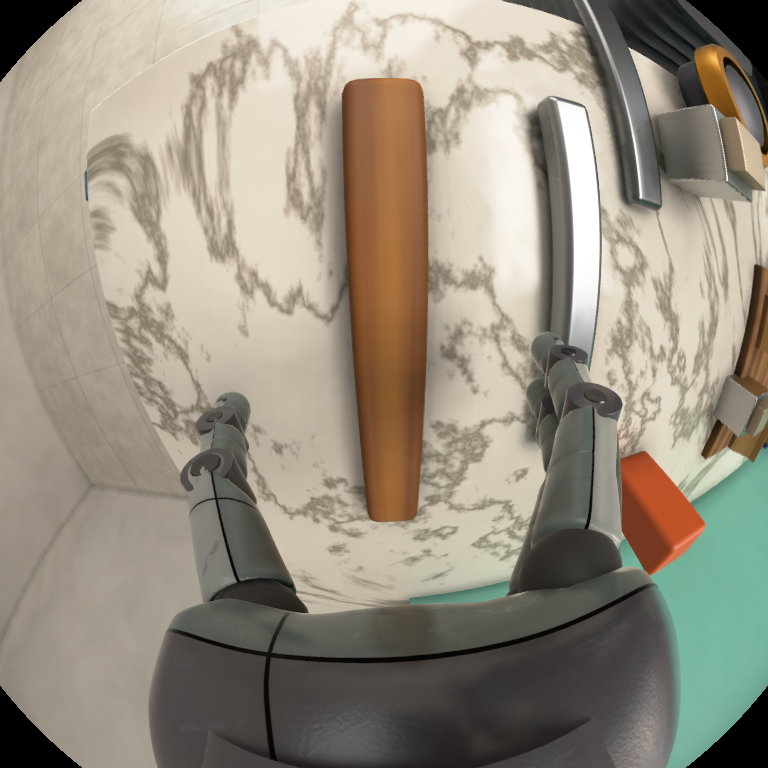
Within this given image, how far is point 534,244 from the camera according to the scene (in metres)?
0.14

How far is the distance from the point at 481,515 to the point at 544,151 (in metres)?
0.29

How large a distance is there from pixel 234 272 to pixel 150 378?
115mm

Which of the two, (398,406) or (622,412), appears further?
(622,412)

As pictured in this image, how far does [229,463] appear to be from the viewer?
7.8 cm

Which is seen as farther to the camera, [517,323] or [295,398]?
[295,398]

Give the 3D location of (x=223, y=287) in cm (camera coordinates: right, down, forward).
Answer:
(-9.6, -5.8, 15.2)

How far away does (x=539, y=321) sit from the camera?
6.54 inches

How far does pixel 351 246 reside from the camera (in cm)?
12.6

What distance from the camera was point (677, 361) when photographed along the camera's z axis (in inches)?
7.09

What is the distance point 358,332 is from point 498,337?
0.287ft

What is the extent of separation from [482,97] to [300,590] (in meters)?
0.53

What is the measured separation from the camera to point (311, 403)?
0.19m

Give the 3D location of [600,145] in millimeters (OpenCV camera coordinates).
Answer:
(140, -154, 108)

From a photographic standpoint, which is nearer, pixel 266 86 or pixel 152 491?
pixel 266 86

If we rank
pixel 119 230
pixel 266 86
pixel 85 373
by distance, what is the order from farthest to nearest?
pixel 85 373
pixel 119 230
pixel 266 86

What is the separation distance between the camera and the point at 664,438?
0.736 feet

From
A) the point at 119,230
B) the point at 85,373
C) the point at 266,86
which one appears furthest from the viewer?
the point at 85,373

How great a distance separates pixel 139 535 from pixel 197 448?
2001mm

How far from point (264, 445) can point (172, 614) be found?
61.51 inches

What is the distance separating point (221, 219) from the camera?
133 millimetres

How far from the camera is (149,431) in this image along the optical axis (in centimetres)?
134.2

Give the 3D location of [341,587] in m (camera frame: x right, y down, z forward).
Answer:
(-0.056, 0.268, 0.321)
